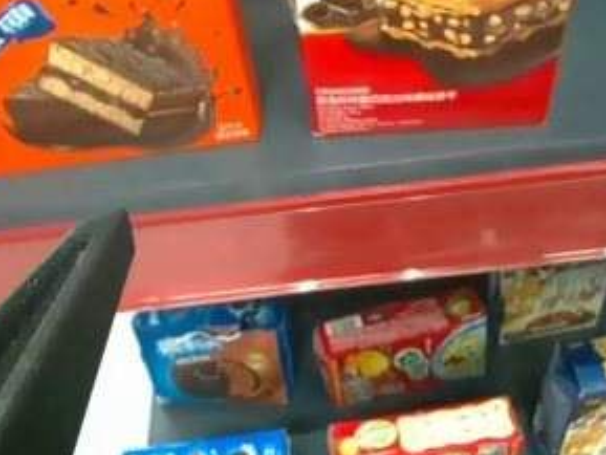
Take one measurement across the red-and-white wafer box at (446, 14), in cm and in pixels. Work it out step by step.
Physical size: about 9.5 cm
Endpoints: (294, 14), (569, 14)
Size in the image = 569 - 294 = 275 px
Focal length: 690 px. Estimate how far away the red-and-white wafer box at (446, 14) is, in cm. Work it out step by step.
Distance = focal length * physical size / size in the image = 690 * 9.5 / 275 = 23.8 cm
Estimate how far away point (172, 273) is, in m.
0.272
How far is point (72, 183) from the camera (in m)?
0.272
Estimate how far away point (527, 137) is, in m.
0.269
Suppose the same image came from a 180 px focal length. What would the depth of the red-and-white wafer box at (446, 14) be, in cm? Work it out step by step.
Distance = focal length * physical size / size in the image = 180 * 9.5 / 275 = 6.2 cm
